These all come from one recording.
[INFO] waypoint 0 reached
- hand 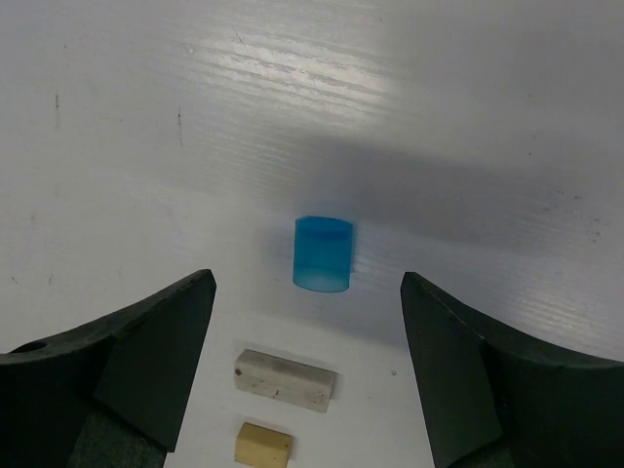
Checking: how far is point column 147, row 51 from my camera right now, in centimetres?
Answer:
~16.2 cm
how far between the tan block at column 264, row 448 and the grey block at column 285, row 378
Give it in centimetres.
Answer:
~5.6 cm
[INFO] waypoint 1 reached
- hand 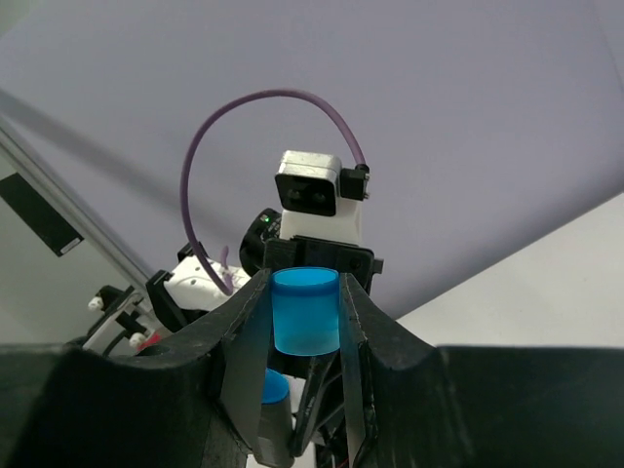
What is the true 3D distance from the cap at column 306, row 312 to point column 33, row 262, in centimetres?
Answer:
~258.6 cm
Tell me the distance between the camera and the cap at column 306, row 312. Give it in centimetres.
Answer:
~13.0 cm
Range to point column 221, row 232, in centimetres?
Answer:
~79.8 cm
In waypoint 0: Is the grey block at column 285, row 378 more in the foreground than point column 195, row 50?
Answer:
no
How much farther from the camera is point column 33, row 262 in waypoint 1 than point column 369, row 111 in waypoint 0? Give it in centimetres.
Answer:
198.7 cm
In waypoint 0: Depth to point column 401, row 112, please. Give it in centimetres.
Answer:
~15.1 cm
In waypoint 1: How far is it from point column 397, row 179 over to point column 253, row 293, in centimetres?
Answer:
~69.4 cm
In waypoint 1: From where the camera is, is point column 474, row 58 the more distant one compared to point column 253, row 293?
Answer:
yes
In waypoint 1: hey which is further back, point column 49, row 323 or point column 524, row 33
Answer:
point column 49, row 323
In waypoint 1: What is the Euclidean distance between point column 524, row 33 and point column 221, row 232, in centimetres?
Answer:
~68.9 cm
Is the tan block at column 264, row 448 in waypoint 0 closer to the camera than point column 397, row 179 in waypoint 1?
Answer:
yes
